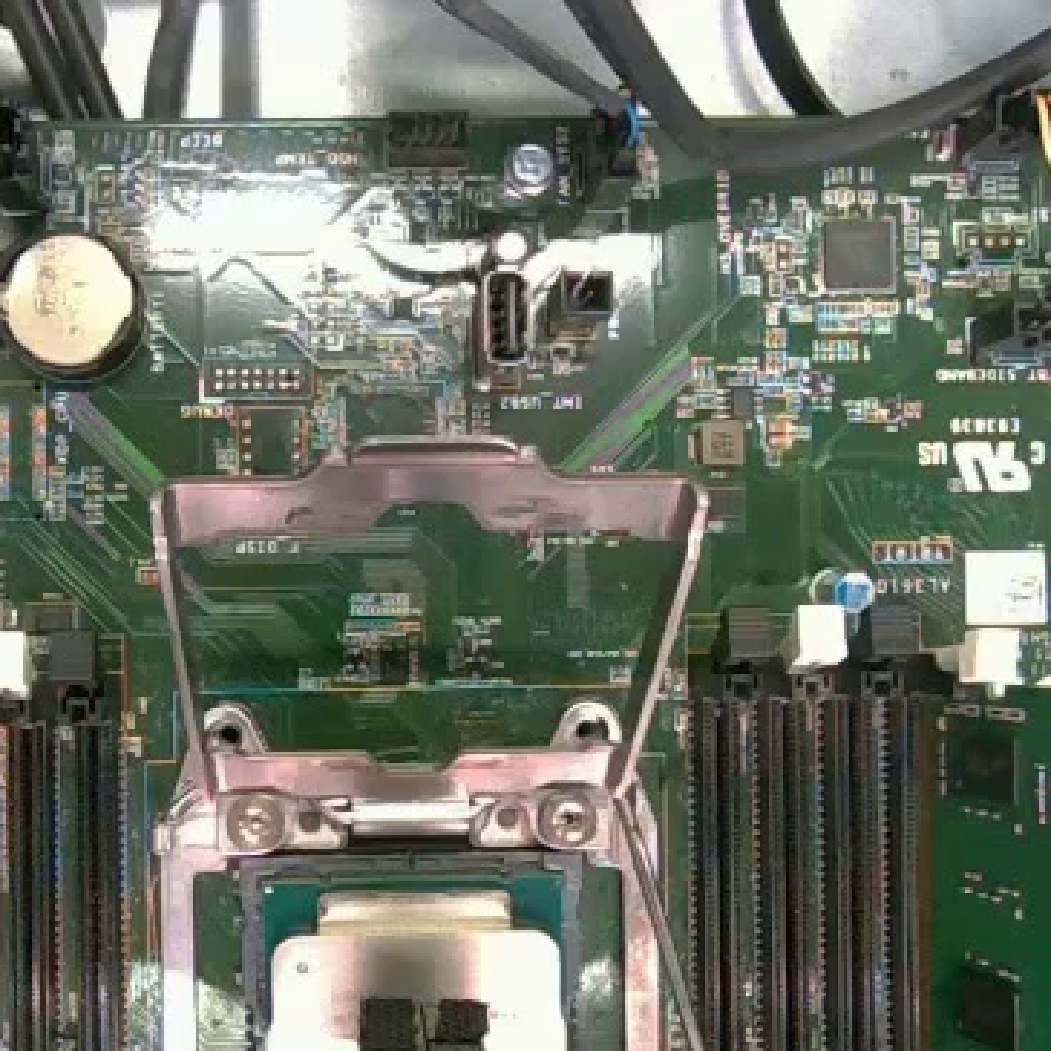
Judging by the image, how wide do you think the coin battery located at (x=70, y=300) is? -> 21 mm
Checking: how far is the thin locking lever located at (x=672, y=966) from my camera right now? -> 174 mm
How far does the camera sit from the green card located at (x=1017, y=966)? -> 153 mm
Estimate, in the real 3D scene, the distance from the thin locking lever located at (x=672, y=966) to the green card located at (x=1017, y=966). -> 47 mm
